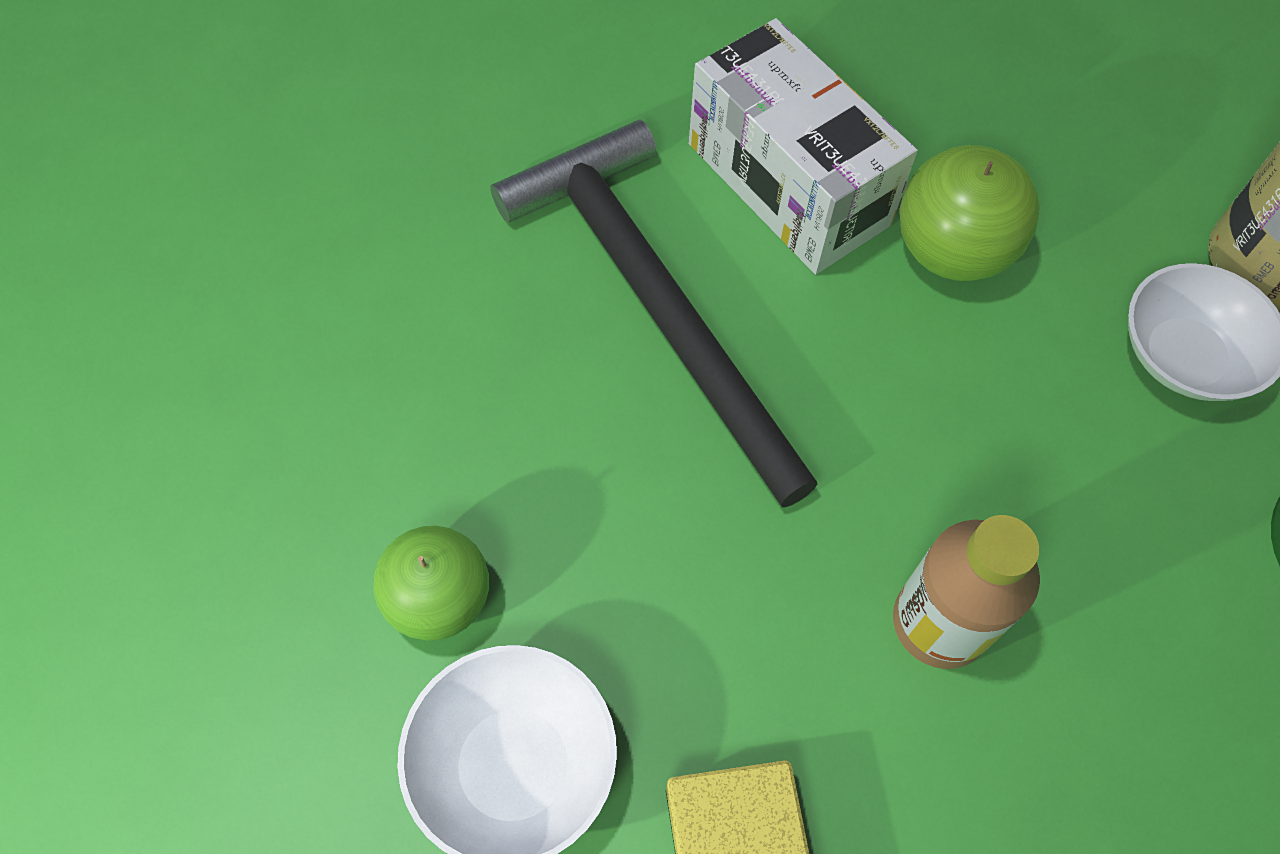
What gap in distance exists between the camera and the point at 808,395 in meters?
0.698

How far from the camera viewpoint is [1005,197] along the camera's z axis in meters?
0.674

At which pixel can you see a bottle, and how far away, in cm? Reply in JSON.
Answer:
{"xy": [968, 591], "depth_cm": 54.4}

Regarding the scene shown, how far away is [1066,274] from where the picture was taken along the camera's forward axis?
0.740 meters

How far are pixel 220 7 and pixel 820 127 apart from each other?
45.5cm

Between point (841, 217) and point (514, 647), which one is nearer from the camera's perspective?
point (514, 647)

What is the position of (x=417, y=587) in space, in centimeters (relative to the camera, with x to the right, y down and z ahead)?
(-11.3, 8.2, 58.3)

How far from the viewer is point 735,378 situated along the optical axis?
0.674 metres

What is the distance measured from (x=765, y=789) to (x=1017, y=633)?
0.569ft

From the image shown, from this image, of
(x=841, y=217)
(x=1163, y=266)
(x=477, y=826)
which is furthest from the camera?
(x=1163, y=266)

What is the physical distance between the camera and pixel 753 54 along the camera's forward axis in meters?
0.718

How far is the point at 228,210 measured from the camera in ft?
2.469

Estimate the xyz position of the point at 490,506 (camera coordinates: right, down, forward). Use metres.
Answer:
(-0.086, 0.046, 0.662)

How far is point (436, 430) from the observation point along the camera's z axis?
683mm

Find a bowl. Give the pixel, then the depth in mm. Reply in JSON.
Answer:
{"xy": [507, 754], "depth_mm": 596}

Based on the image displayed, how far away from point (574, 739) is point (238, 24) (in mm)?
569

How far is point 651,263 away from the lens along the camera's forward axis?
708mm

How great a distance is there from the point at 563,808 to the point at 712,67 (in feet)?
1.462

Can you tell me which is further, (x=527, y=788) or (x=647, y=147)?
(x=647, y=147)
